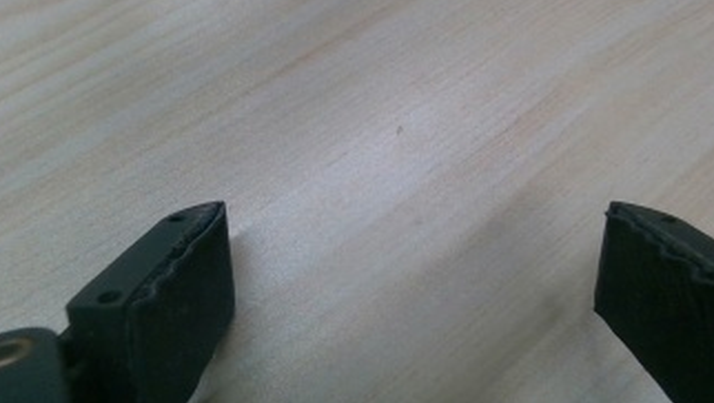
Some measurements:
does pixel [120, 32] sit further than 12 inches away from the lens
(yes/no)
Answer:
no
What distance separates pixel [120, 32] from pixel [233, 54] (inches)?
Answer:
about 1.2 inches
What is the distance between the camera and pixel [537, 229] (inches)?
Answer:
about 4.6 inches
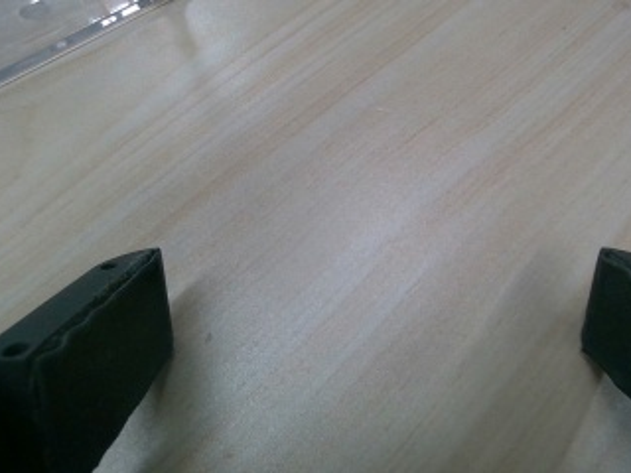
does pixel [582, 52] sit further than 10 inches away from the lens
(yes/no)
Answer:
no
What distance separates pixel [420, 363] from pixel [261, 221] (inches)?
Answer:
about 2.1 inches
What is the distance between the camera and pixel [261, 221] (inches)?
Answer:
about 4.4 inches
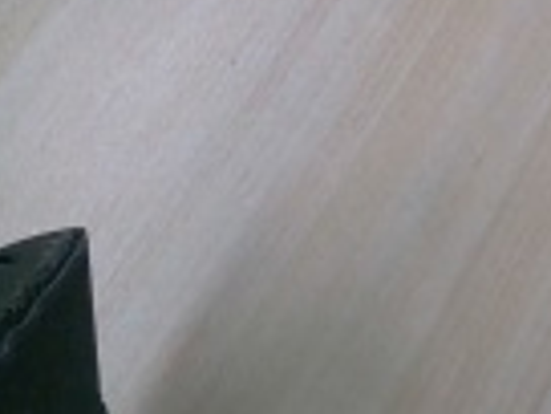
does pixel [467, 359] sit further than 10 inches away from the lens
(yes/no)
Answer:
no
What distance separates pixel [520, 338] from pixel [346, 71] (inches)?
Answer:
about 2.1 inches
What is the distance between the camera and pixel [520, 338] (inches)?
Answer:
about 5.6 inches
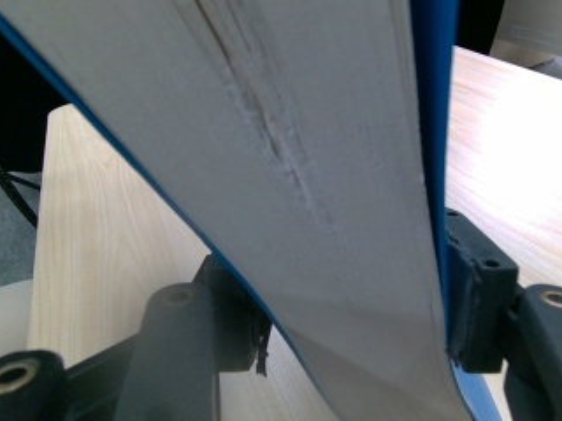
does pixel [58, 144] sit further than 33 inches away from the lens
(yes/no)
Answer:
no
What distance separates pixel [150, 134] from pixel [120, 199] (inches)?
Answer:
about 14.4 inches
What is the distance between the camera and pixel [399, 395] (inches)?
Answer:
about 3.5 inches
